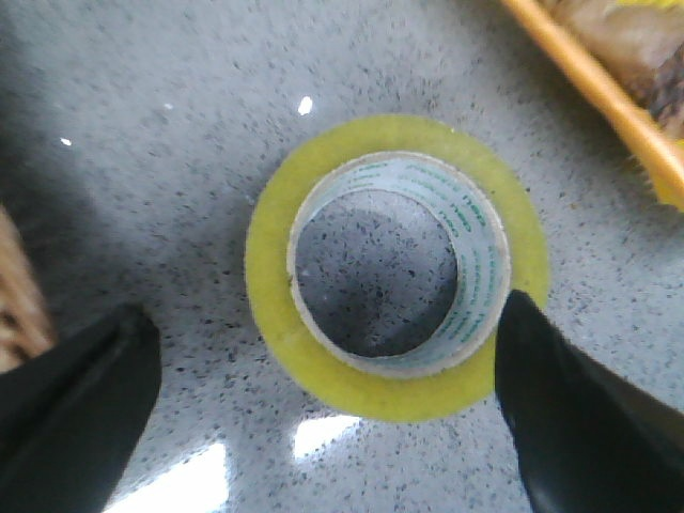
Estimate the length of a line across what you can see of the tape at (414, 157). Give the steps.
Real size ≈ 10.9 cm
Opposite edges: (316, 395), (469, 136)
Size in pixels = √((469 − 316)² + (395 − 136)²) = 301 px
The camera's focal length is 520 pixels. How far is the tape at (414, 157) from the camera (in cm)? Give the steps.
Depth = focal length × real size / size in pixels = 520 × 10.9 / 301 = 18.8 cm
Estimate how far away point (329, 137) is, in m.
0.192
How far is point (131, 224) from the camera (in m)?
0.224
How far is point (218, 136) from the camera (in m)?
0.236
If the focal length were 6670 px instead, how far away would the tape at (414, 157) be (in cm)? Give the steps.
Depth = focal length × real size / size in pixels = 6670 × 10.9 / 301 = 241.5 cm
